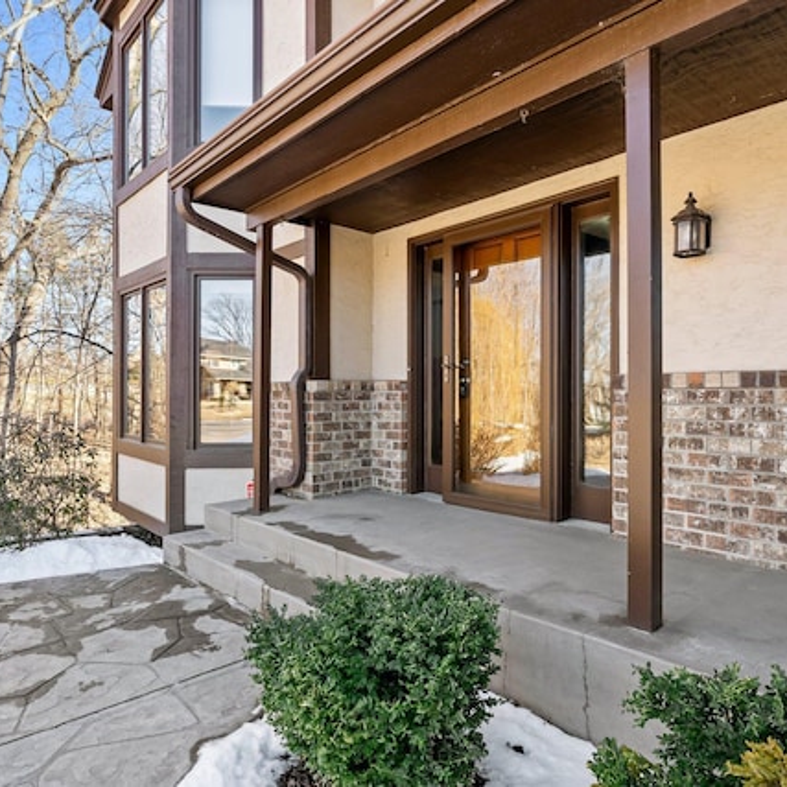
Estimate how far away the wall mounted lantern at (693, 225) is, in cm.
312.5
